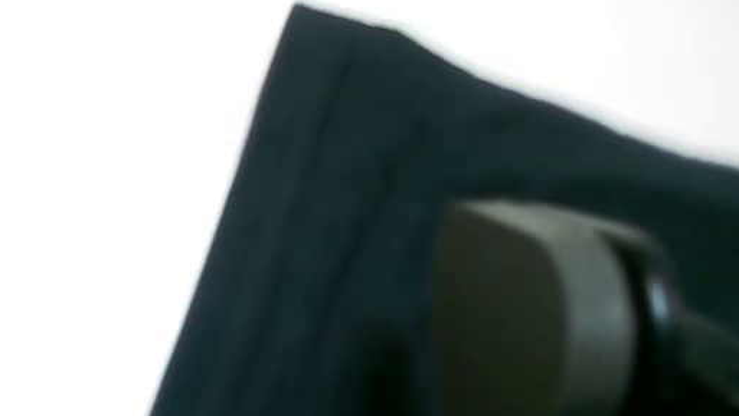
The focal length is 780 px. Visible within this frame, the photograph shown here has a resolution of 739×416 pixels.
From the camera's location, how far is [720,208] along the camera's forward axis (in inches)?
7.48

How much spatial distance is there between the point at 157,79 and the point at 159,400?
70mm

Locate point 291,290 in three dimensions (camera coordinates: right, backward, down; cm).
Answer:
(-1.6, -15.6, 1.6)

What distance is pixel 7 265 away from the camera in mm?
147

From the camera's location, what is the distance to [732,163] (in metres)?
0.194

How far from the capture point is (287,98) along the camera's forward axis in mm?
173

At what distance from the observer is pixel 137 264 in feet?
0.504

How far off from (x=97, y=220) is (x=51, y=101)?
1.16 inches

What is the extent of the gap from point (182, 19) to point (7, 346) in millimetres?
82

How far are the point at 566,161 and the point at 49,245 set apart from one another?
0.113 meters

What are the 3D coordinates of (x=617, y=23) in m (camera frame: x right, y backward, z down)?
(0.054, -0.201, -0.041)

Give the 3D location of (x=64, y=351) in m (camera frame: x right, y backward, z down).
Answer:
(-0.060, -0.144, 0.028)

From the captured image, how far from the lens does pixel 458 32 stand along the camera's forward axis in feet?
0.624

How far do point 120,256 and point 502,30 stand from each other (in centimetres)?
10.1

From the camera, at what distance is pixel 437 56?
0.611ft

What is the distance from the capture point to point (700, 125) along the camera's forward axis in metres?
0.196

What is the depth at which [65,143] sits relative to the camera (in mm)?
160
